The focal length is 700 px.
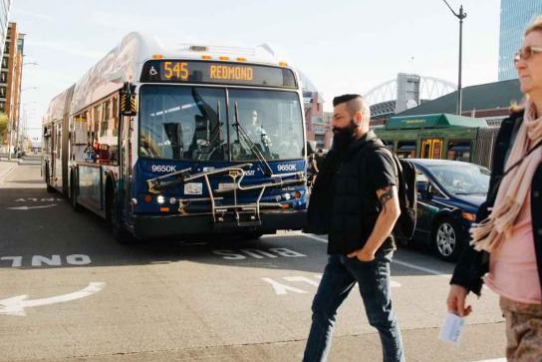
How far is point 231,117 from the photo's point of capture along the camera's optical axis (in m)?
10.4

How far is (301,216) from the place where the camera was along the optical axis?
10.6 meters

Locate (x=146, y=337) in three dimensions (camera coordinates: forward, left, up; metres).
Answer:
(5.94, 1.03, -1.29)

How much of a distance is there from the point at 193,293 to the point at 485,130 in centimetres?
1334

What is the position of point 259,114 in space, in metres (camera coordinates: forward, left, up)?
(10.60, 0.17, 1.02)

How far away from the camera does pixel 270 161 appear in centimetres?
1046

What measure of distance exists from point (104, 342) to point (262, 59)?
614 centimetres

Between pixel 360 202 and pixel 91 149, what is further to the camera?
pixel 91 149

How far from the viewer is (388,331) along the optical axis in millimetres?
4190

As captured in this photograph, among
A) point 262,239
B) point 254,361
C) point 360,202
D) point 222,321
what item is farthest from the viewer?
point 262,239

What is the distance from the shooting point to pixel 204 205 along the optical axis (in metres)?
10.1

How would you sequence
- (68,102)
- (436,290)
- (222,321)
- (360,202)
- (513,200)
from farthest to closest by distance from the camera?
(68,102) > (436,290) > (222,321) > (360,202) > (513,200)

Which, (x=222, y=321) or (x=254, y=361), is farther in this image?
(x=222, y=321)

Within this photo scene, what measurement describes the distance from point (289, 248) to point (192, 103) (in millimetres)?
2951

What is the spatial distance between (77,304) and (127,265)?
8.28ft

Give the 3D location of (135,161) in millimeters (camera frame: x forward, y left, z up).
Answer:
(10025, 1923, 289)

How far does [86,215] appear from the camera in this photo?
16599 mm

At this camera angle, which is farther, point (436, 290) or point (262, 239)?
point (262, 239)

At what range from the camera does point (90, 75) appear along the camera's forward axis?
601 inches

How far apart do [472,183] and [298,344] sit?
6712 millimetres

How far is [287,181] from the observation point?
34.6 feet

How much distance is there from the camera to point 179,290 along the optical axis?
8.00 metres

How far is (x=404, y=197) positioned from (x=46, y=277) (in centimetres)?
560
